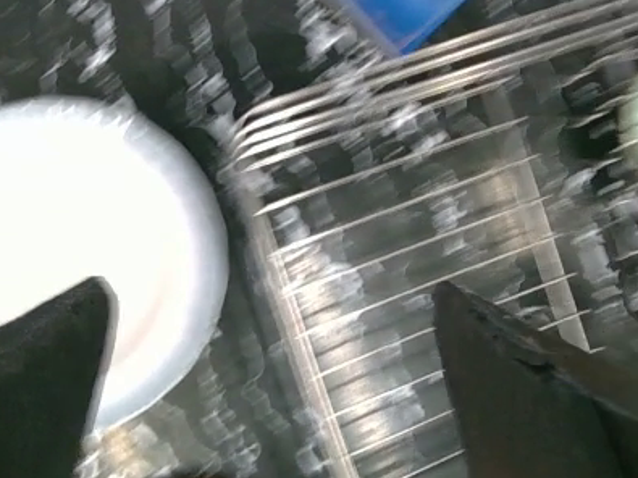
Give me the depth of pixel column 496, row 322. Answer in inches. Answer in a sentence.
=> The z-distance from the camera to pixel column 496, row 322 is 4.6 inches.
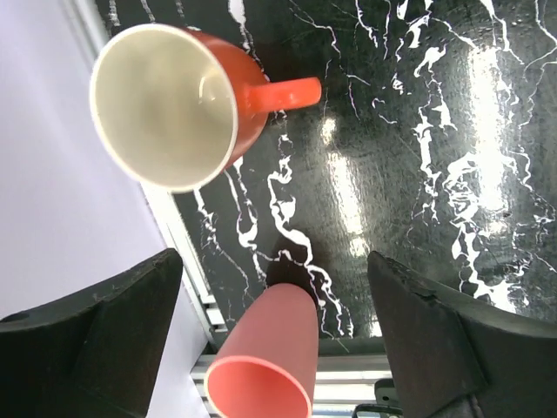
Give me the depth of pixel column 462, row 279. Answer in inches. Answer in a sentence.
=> The z-distance from the camera to pixel column 462, row 279 is 10.8 inches.
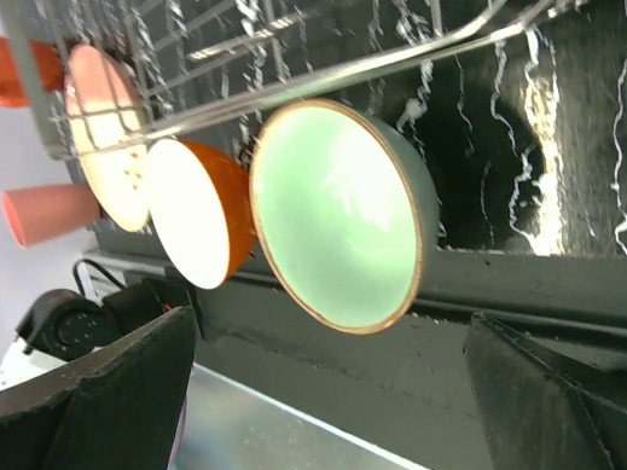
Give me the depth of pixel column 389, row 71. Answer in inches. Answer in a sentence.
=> The z-distance from the camera to pixel column 389, row 71 is 10.2 inches.
